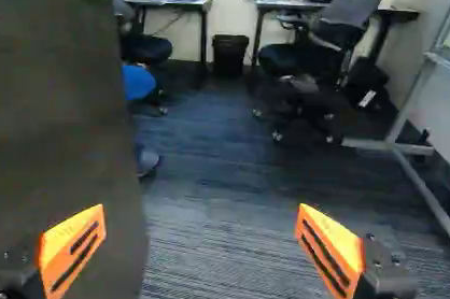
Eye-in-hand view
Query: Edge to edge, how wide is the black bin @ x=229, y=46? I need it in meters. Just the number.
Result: 0.311
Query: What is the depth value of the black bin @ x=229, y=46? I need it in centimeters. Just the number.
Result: 257.4
